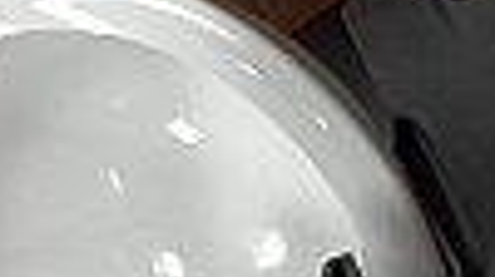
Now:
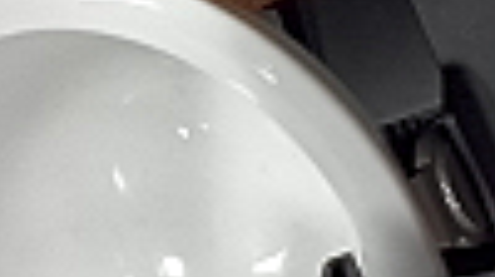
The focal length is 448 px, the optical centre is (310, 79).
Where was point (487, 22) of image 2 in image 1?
[423, 84]
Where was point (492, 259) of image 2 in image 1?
hidden
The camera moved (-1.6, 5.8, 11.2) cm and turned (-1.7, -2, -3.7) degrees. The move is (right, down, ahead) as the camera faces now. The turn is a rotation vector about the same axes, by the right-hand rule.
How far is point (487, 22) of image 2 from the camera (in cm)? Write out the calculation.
In image 1: (423, 84)
Lens distortion: small
Corrected for the turn = (423, 84) rotated by (1.7, 2, 3.7) degrees = (440, 79)
Disparity in y = 79 - 22 = 57 px
Pixels from centre = 79 - 79 = 0 px
Depth = (focal length * move down - pixels from centre * move ahead) / disparity = (448 * 5.8 - 0 * 11.2) / 57 = (2598.4 - 0) / 57 = 2598.4 / 57 = 45.6 cm
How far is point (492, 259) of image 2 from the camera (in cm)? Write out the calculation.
In image 1: hidden, so can't triangulate
Depth ~ 45.3 cm
